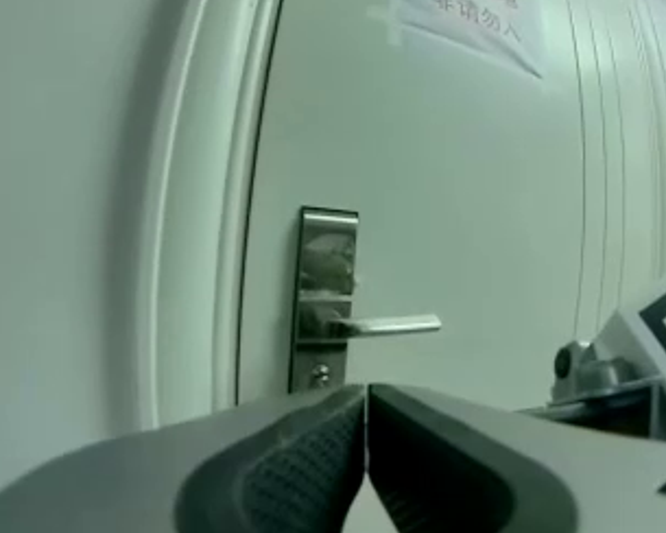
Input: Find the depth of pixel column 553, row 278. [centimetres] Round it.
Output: 49 cm
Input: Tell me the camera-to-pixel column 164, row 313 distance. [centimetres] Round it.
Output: 33 cm
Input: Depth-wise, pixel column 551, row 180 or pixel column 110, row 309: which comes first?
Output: pixel column 110, row 309
